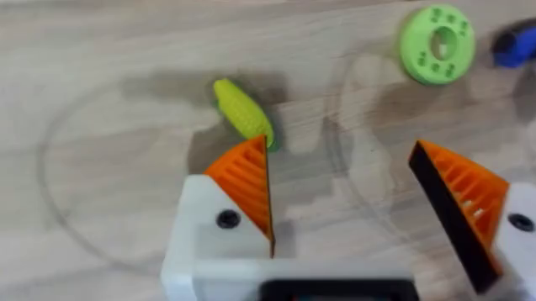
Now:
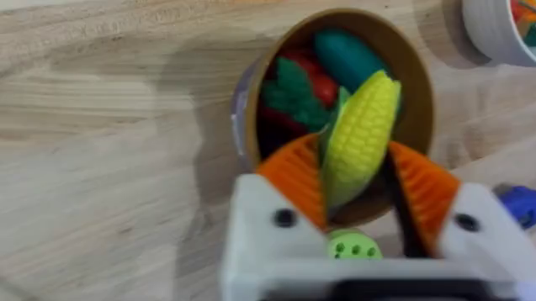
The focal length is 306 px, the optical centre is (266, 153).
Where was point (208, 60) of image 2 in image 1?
out of view
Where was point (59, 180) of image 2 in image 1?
out of view
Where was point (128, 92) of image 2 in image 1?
out of view
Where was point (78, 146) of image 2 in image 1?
out of view
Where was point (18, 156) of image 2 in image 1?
out of view
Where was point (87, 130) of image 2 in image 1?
out of view
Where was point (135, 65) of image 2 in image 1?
out of view
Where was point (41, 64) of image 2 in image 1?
out of view
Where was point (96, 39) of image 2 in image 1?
out of view
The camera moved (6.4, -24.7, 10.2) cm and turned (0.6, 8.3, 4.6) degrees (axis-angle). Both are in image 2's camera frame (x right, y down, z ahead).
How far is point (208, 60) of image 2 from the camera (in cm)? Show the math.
Same point in image 1: out of view, so can't triangulate
Depth ≈ 27.2 cm
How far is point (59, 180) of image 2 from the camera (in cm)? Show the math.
Same point in image 1: out of view, so can't triangulate
Depth ≈ 23.3 cm
